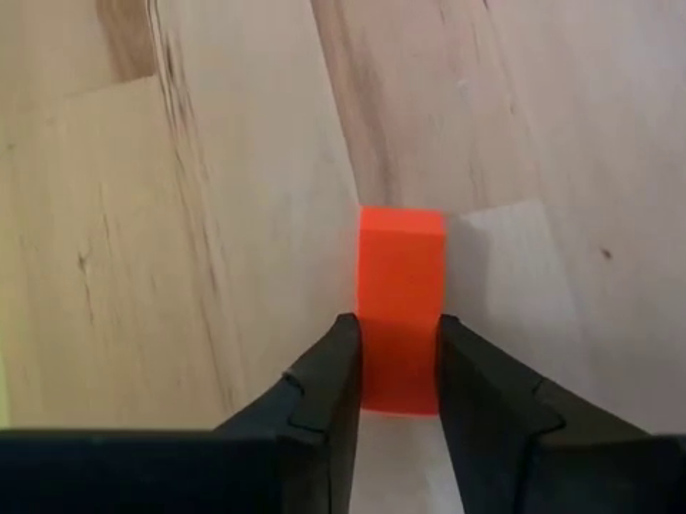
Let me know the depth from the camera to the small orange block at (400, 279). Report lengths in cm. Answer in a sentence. The distance from the camera to the small orange block at (400, 279) is 9.7 cm.
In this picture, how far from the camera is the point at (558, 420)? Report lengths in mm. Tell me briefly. The point at (558, 420) sits 60 mm from the camera.
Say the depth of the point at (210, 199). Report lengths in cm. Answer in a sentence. In this image, the depth of the point at (210, 199) is roughly 11.0 cm.
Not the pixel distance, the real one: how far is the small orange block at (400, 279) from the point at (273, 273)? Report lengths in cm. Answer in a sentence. Measured point to point, the small orange block at (400, 279) and the point at (273, 273) are 3.0 cm apart.
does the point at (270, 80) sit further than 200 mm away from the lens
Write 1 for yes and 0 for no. 0
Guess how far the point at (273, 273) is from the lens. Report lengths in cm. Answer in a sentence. In this image, the depth of the point at (273, 273) is roughly 10.7 cm.
